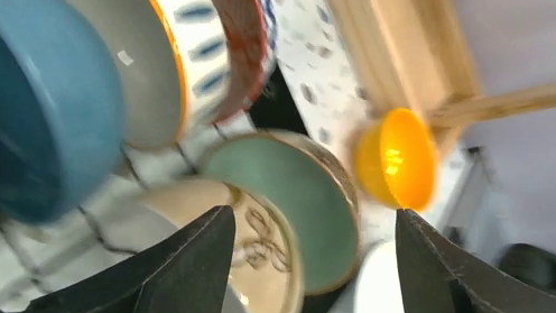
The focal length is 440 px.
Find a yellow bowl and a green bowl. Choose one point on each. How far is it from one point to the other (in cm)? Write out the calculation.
Yellow bowl: at (396, 157), depth ~ 49.9 cm
Green bowl: at (255, 162), depth ~ 26.4 cm
Difference across the image ~ 11.7 cm
Depth difference = 49.9 - 26.4 = 23.5 cm
Total distance = sqrt(difference across the image**2 + depth difference**2) = sqrt(11.7**2 + 23.5**2) = 26.3 cm
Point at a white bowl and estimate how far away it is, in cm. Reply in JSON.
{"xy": [147, 5], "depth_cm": 18.5}
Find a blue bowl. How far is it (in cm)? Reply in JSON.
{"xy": [45, 79], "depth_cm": 14.4}
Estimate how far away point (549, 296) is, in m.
0.078
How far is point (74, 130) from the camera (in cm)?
15.2
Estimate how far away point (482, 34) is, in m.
0.679
